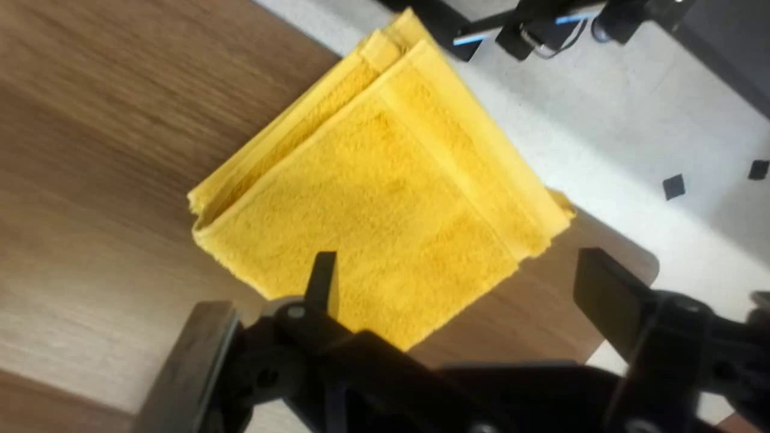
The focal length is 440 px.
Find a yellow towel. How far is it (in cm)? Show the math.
Pixel: (383, 176)
Edge pixels: (268, 298), (488, 116)
Apparent size = sqrt((488 - 268)^2 + (298 - 116)^2) = 286 px
Real size: about 16.8 cm
Distance = focal length * real size / apparent size = 440 * 16.8 / 286 = 25.8 cm
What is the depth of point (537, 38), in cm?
26.3
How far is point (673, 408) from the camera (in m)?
0.07
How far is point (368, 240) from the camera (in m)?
0.27
